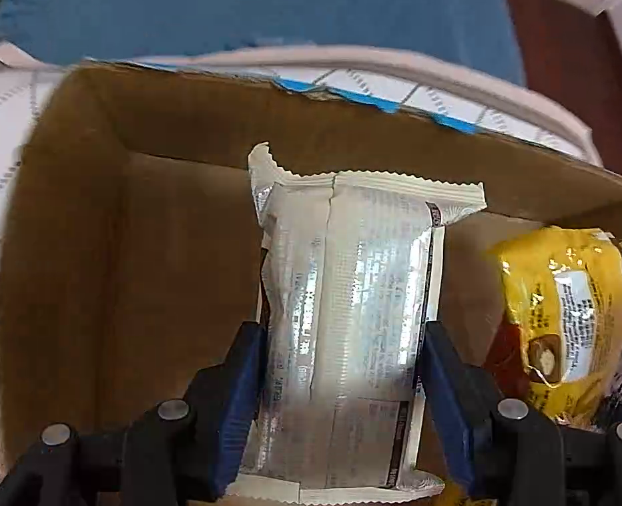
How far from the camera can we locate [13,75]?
9.73 inches

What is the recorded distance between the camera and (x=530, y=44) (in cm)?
137.5

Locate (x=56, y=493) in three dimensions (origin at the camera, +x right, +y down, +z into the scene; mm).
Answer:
(-45, 43, 52)

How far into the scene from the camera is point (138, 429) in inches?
2.74

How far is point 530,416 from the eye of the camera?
0.224 ft

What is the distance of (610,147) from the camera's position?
4.563 ft

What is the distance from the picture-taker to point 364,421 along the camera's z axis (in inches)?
4.16

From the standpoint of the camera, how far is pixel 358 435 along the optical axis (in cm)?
10.6

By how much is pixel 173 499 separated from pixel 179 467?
1.1 cm

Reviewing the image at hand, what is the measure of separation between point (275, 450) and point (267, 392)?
0.060 feet

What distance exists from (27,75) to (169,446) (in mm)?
323

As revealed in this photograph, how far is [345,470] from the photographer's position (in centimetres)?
10.6

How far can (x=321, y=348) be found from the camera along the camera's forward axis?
104mm

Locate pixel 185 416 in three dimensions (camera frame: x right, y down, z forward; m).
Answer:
(-0.025, 0.033, 0.074)

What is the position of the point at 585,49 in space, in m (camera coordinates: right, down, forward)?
(1.306, -0.957, 1.454)
